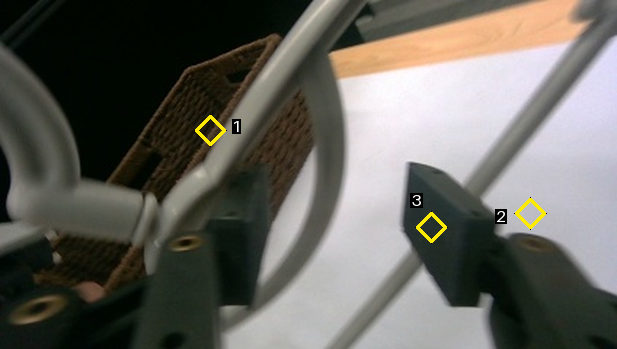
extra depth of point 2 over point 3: 0.13 meters
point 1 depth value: 0.56 meters
